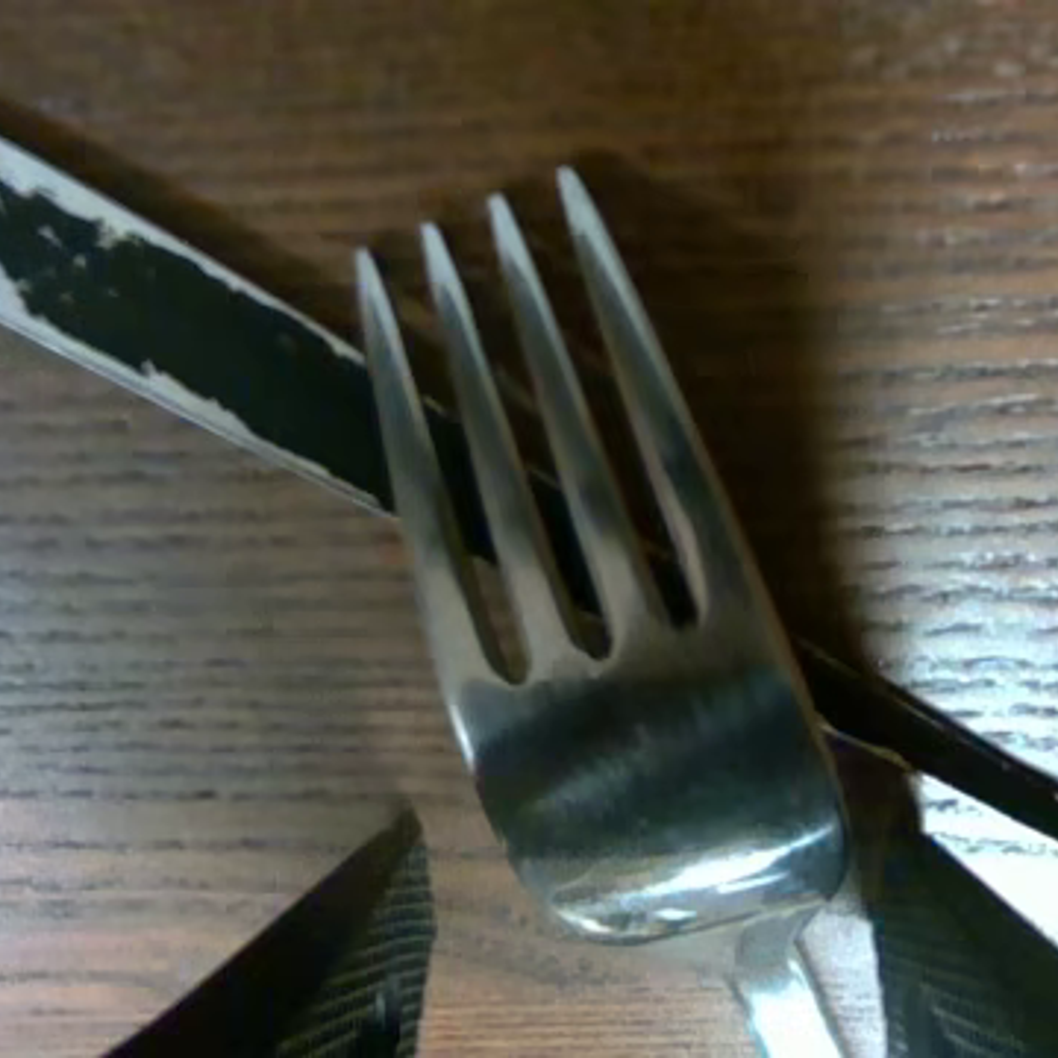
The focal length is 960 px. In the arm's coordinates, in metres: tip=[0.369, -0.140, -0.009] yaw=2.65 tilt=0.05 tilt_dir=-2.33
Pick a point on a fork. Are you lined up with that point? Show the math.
Fork: at (645, 753)
Where the gripper would land: (639, 875)
Error right in the picture ≈ 0.001 m
Error up in the picture ≈ 0.022 m
Picture right, in the arm's axes = (cos(yaw), sin(yaw)) = (cos(2.65), sin(2.65)) = (-0.882, 0.472)
Picture up, in the arm's axes = (-sin(yaw), cos(yaw)) = (-0.472, -0.882)
Move = error right · picture right + error up · picture up = 0.001 · (-0.882, 0.472) + 0.022 · (-0.472, -0.882) = (-0.011, -0.019) m
Target = tip + move = (0.369, -0.140) + (-0.011, -0.019) = (0.358, -0.159) m
Distance to move = √((-0.011)² + (-0.019)²) = 0.022 m
Lined up (within 0.02 m)? 0.022 ≥ 0.02, so no
